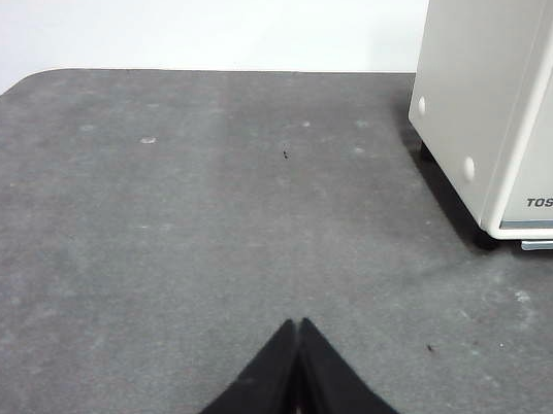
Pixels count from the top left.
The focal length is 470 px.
Query: how far do I still have to push forward to be even with the cream toaster oven at (516, 102)
Answer in inches.
Result: 7
Query: Sideways distance, fingertips to the cream toaster oven at (516, 102) (inches)? Count right as positive.
Result: +5
